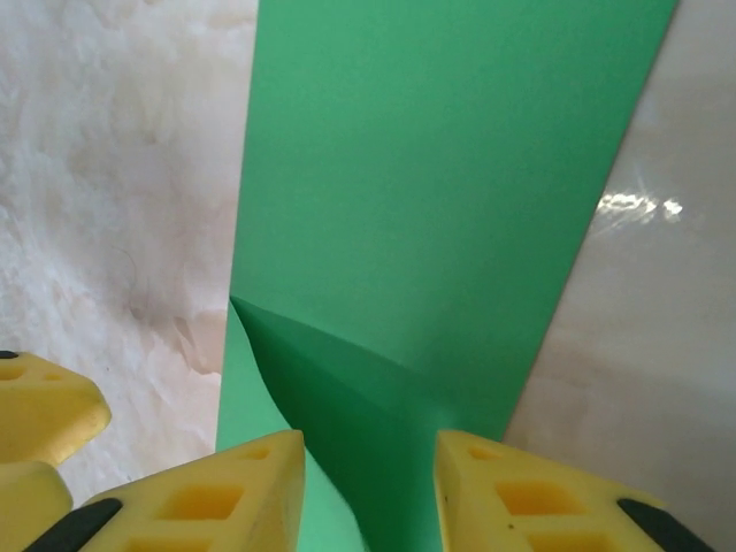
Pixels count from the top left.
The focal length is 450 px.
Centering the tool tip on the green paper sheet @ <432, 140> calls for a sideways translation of 0.5 in to the right.
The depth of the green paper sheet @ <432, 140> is 3.7 in.
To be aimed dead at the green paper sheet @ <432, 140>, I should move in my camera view up.
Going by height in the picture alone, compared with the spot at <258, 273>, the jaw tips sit lower.
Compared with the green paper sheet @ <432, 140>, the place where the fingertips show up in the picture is lower.
